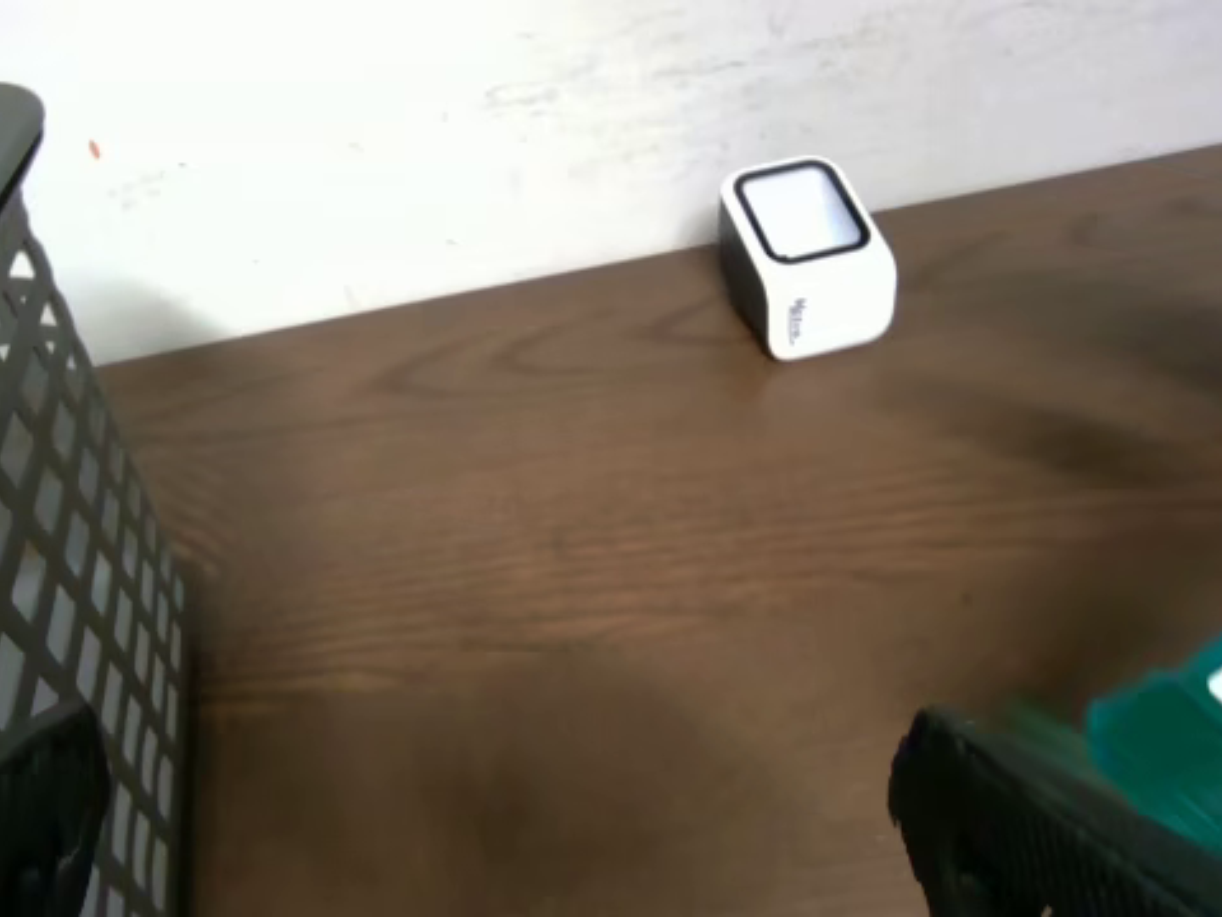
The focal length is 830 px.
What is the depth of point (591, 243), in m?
0.666
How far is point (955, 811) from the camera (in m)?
0.083
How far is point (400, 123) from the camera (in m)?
0.585
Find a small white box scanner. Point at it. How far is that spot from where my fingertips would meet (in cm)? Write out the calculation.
Where the fingertips would meet: pixel (484, 752), depth: about 9.5 cm
Small white box scanner: pixel (805, 255), depth: about 53.5 cm
Ahead = object depth - fingertip depth = 53.5 - 9.5 = 44.0 cm
Right of the fingertips: about 20.4 cm
Down from the fingertips: about -16.6 cm
Total distance = sqrt(ahead^2 + right^2 + down^2) = sqrt(44.0^2 + 20.4^2 + (-16.6)^2) = 51.3 cm
